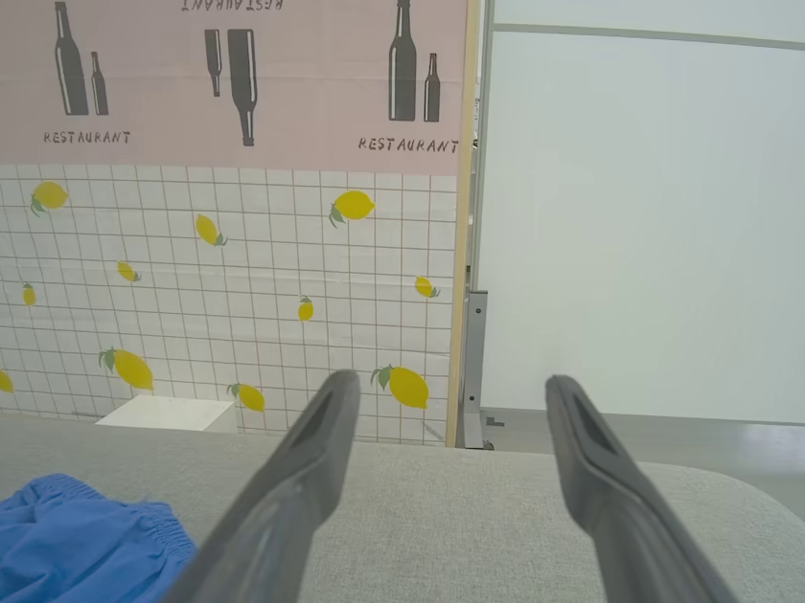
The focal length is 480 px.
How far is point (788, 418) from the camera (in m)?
1.090
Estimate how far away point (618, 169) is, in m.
0.942
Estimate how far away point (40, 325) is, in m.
0.969
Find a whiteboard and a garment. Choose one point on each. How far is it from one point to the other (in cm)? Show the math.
Whiteboard: at (753, 197), depth ~ 94.1 cm
Garment: at (20, 594), depth ~ 19.6 cm
Difference in the image plane ~ 89.7 cm
Depth difference = 94.1 - 19.6 = 74.5 cm
Total distance = sqrt(difference in the image plane**2 + depth difference**2) = sqrt(89.7**2 + 74.5**2) = 116.6 cm
